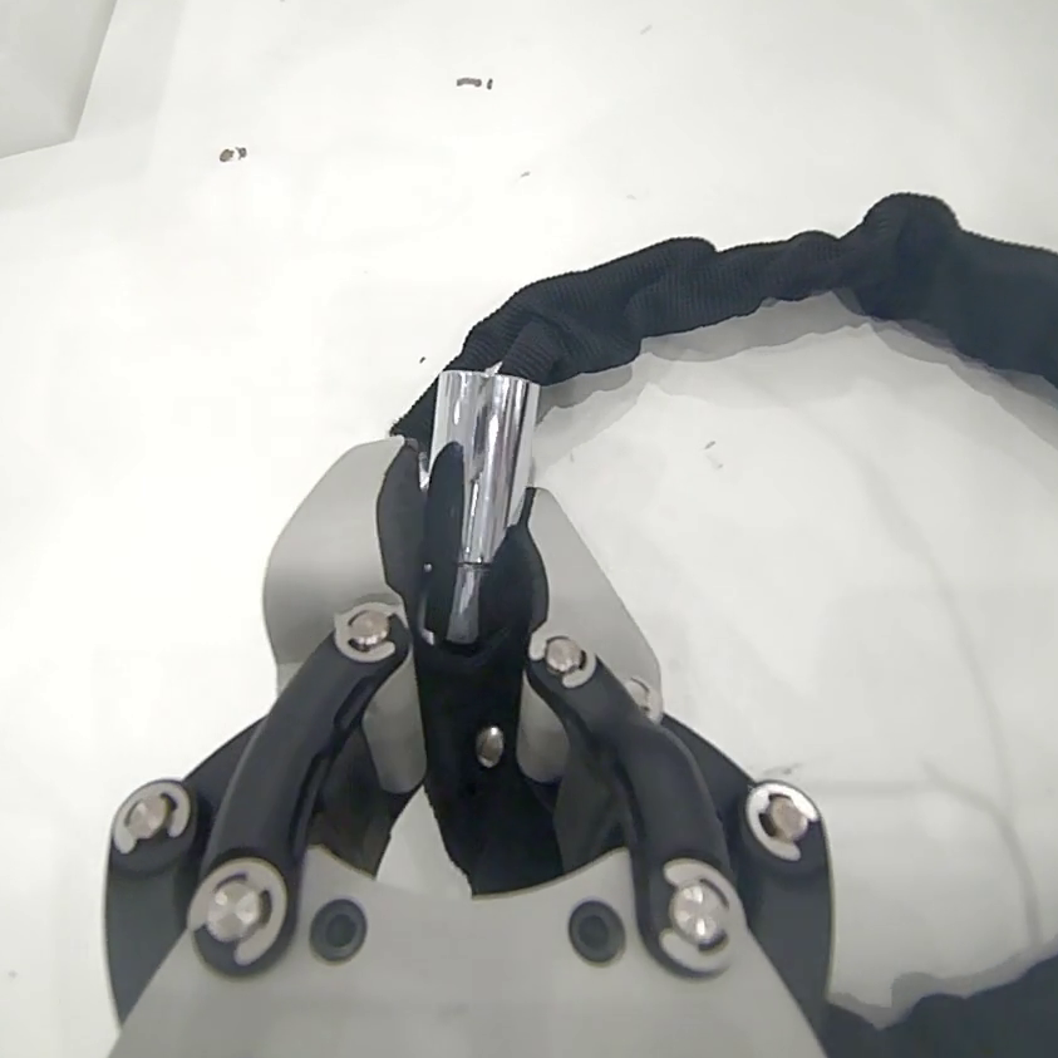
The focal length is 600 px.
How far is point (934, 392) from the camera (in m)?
0.135
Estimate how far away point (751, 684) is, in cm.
12.3
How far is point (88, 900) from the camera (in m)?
0.127
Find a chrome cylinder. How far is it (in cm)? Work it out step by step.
Location: (481, 412)
Opposite edges: (465, 643), (489, 372)
Size in pixels = √((489 - 465)² + (643 - 372)²) = 272 px
Physical size ≈ 4.9 cm
Depth = focal length × physical size / size in pixels = 600 × 4.9 / 272 = 10.8 cm
